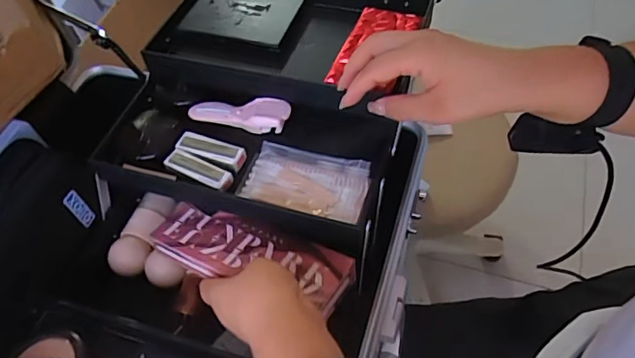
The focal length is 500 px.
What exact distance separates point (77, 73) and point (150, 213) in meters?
0.213

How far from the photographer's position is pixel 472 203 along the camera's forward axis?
71.3cm

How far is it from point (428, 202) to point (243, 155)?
1.126 feet

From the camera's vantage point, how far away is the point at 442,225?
2.388ft

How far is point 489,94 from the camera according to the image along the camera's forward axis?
354 mm

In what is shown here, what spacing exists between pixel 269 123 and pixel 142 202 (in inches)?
6.65

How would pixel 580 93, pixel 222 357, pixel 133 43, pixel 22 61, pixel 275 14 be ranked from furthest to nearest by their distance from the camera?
pixel 133 43
pixel 275 14
pixel 22 61
pixel 222 357
pixel 580 93

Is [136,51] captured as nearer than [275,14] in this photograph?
No

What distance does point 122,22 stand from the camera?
1560 mm

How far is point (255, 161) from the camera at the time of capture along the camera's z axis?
1.524 ft

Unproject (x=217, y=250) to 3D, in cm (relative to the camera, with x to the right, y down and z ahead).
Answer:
(-8.8, 6.2, 43.7)

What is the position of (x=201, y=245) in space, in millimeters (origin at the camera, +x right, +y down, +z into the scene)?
(-103, 59, 441)

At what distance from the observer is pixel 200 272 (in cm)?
43.7

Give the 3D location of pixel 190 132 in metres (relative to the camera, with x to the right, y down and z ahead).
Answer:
(-0.121, -0.044, 0.477)

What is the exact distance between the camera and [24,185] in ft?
1.533

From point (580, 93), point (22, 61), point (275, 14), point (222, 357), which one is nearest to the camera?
point (580, 93)

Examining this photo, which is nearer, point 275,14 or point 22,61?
point 22,61

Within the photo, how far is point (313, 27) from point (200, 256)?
0.273 meters

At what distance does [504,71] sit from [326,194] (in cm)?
17.4

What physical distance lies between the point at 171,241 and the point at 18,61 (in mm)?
226

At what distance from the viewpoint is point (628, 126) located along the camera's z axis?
0.378 m

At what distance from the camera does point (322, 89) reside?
0.456 metres

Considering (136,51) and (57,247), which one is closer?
(57,247)
